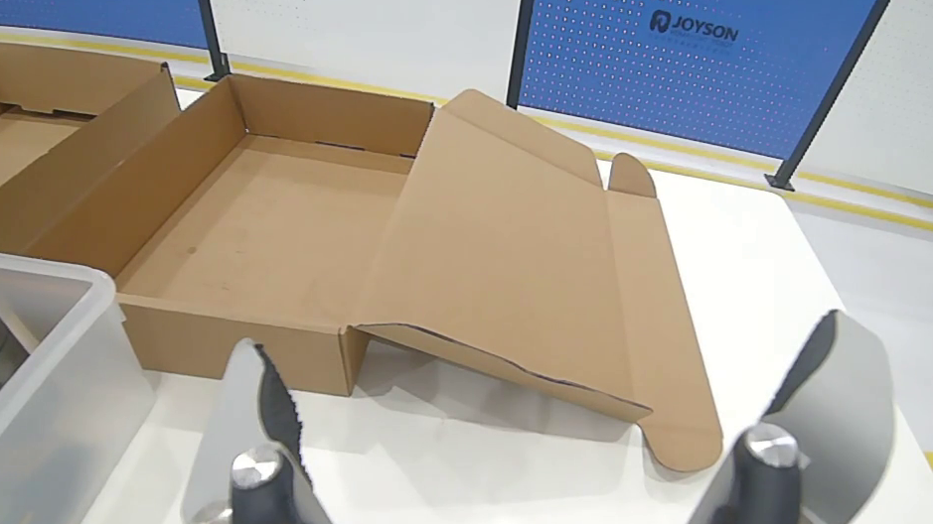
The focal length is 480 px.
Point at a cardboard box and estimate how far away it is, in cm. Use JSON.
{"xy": [283, 216], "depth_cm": 42.7}
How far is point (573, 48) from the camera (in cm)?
214.8
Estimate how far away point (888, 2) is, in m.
1.83
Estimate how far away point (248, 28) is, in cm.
220.1
